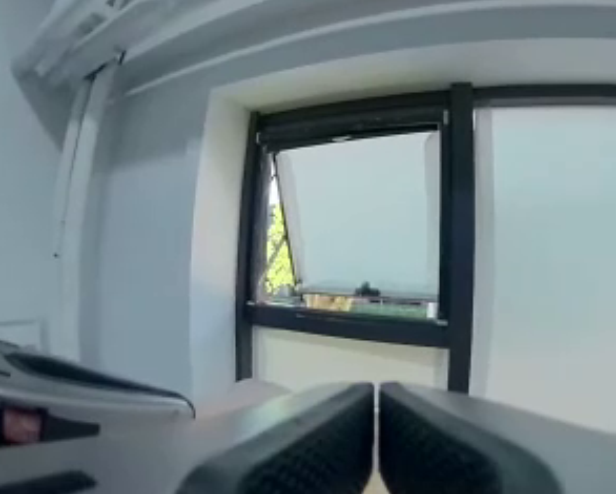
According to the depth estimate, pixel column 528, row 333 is 36.1 in from the camera.
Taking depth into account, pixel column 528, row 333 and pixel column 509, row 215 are 16.9 in apart.
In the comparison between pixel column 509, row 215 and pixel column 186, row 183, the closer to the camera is pixel column 509, row 215.
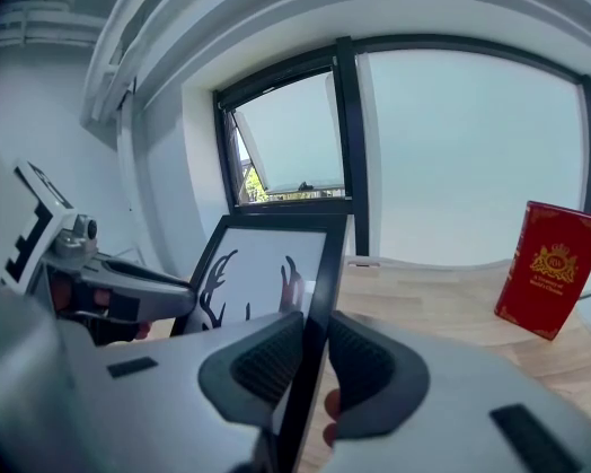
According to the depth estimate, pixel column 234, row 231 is 6.8 in from the camera.
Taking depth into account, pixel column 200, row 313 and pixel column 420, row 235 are 40.8 in apart.
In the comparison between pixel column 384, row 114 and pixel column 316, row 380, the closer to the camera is pixel column 316, row 380.
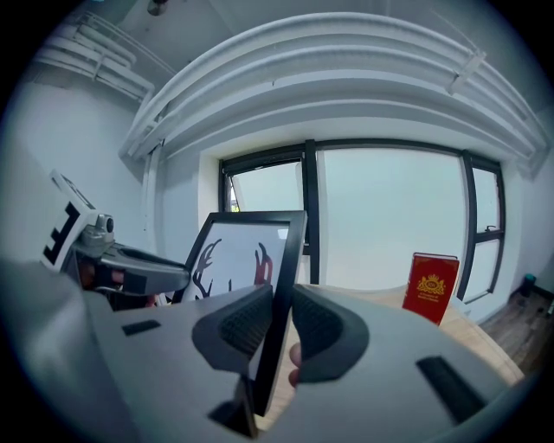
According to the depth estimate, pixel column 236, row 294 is 3.2 in from the camera.
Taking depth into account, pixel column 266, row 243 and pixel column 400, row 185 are 50.4 in apart.
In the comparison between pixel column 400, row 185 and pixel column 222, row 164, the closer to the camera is pixel column 400, row 185.
